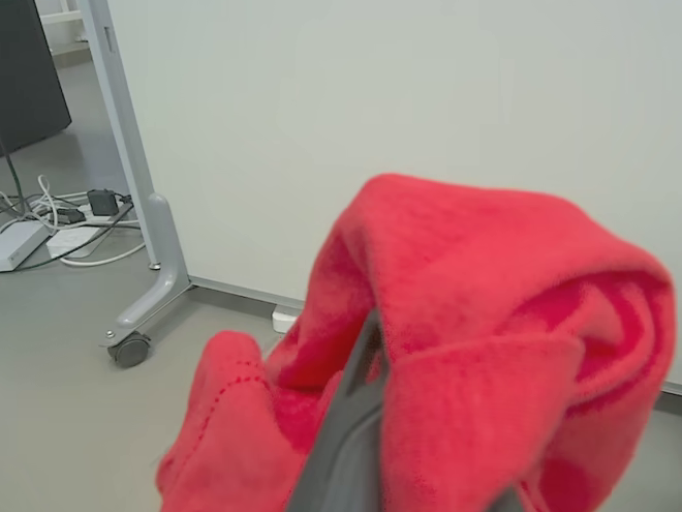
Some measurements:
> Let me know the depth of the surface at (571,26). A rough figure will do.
54cm
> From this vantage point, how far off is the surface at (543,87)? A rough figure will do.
58cm
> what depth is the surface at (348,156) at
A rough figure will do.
74cm
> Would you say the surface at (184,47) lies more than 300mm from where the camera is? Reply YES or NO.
YES
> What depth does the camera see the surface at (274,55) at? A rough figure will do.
72cm
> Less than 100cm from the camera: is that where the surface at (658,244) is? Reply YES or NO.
YES
